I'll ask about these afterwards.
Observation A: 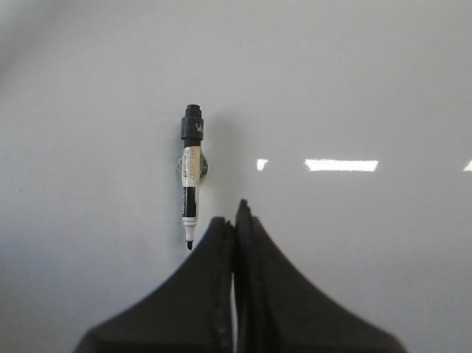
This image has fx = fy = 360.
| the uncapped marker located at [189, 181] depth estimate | 33.8 cm |
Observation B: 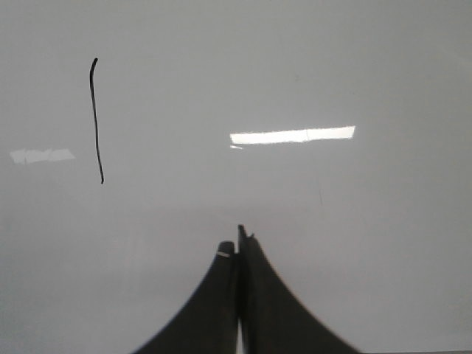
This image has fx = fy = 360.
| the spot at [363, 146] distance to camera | 35.3 cm |
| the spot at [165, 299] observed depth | 36.9 cm |
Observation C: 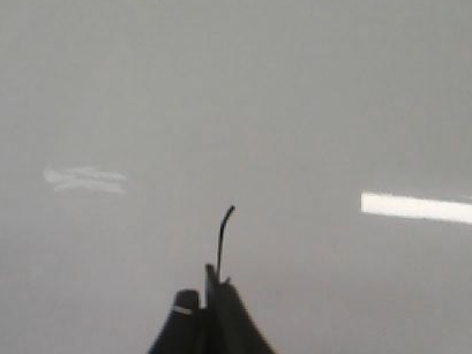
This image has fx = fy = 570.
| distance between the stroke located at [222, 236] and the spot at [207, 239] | 1.2 cm |
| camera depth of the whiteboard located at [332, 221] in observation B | 35.6 cm |
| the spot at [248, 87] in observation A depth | 37.9 cm |
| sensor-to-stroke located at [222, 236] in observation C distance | 42.2 cm |
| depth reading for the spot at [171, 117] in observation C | 44.6 cm |
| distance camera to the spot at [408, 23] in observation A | 38.9 cm |
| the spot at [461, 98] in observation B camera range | 34.6 cm |
